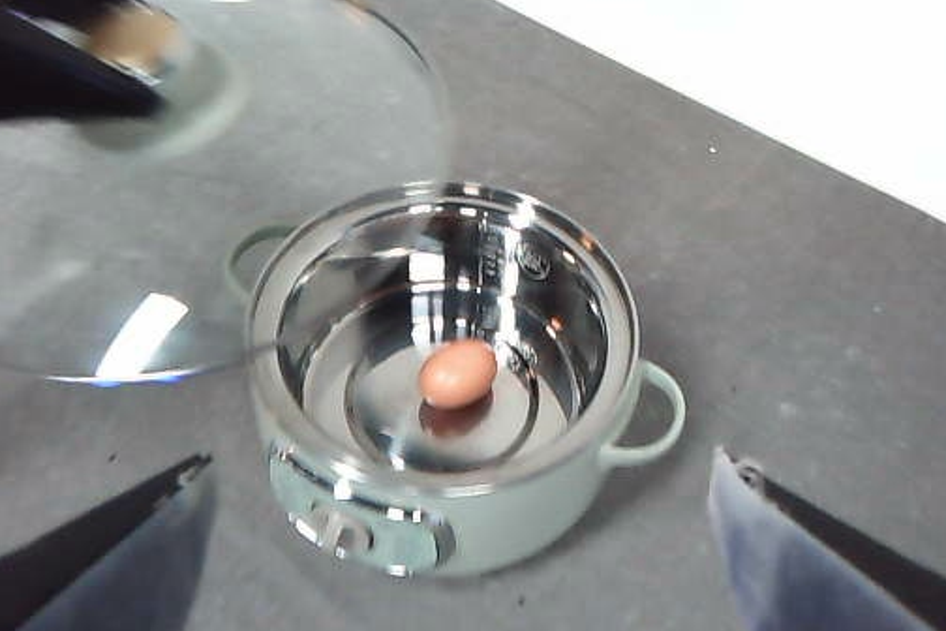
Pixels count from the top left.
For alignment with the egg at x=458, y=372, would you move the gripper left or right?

left

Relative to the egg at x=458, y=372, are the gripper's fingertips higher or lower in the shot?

lower

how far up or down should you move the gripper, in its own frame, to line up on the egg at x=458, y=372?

down: 0.162 metres

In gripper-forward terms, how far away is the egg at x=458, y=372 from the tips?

0.380 metres

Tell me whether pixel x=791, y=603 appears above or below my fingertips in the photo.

below

